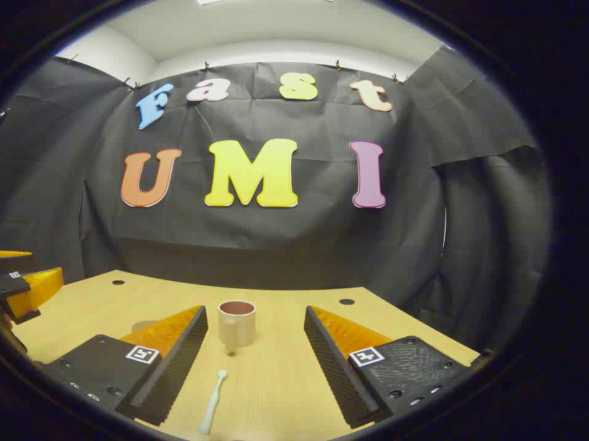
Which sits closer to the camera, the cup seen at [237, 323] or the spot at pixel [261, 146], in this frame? the cup seen at [237, 323]
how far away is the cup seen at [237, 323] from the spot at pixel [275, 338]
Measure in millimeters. around 126 mm
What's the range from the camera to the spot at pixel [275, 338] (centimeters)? around 37.9 cm
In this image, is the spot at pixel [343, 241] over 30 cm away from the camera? yes
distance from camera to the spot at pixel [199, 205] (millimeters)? around 700 mm
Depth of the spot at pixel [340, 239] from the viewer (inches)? around 29.1 in
